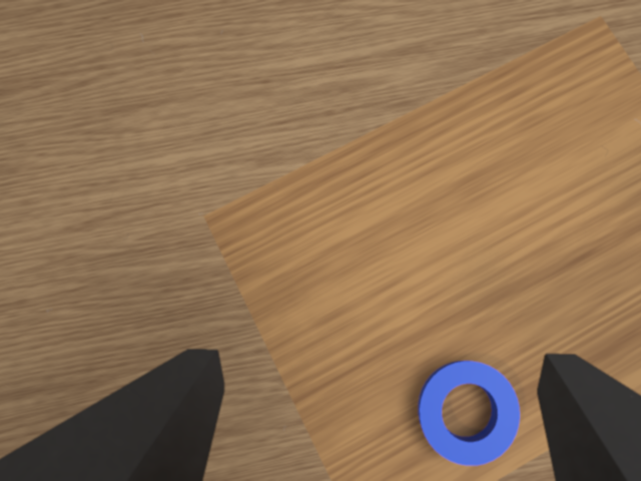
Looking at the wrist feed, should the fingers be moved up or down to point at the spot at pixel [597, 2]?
Up.
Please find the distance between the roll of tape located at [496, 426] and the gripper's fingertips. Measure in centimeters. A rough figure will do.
21 cm.
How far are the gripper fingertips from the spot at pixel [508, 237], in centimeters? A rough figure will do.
24 cm.
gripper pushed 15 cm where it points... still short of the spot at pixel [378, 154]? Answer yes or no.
Yes.
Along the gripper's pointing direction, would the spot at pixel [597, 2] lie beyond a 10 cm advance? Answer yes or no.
Yes.
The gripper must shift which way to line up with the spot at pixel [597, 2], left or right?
Right.
